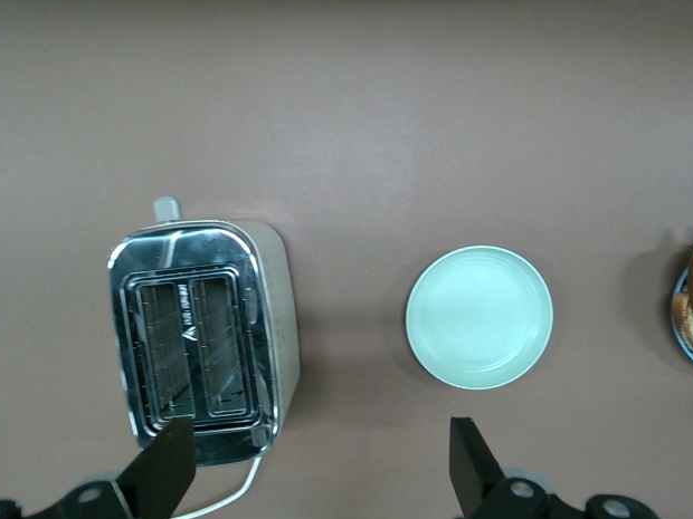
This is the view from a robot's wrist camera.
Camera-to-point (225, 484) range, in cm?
Somewhere near 63.0 centimetres.
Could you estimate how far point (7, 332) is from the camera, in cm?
Around 61.3 centimetres.
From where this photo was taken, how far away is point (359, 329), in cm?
60.7 centimetres, roughly.
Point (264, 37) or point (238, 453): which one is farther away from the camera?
That would be point (264, 37).
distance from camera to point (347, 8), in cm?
Maybe 56.7 centimetres.
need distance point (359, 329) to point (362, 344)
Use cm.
About 2.1 centimetres.
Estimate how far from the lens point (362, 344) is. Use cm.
Roughly 60.9 centimetres.
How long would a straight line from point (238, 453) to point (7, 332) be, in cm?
Close to 42.4 centimetres.
